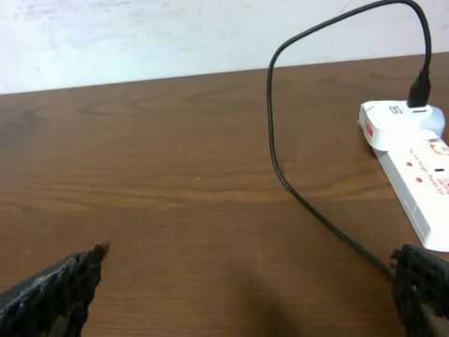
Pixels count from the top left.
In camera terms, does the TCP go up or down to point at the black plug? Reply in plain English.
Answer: In the picture, up.
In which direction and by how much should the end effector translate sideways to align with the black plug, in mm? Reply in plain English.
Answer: Maybe 174 mm right.
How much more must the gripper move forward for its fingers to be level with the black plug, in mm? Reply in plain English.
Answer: 222 mm from the fingertips.
